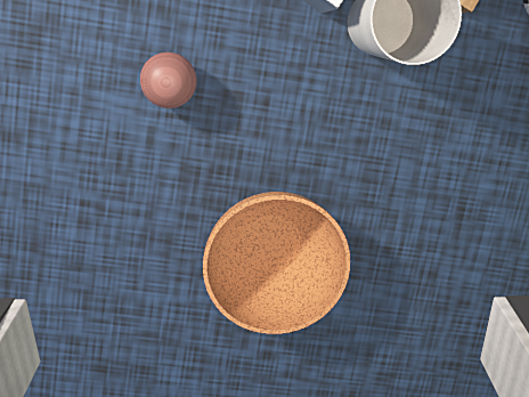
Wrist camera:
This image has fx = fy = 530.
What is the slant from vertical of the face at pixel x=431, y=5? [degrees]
3
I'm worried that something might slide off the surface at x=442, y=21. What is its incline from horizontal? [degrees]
87
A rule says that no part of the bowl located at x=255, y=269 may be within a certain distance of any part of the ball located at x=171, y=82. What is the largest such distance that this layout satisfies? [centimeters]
9
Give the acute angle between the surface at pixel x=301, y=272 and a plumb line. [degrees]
52
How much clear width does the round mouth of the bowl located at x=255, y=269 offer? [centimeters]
11
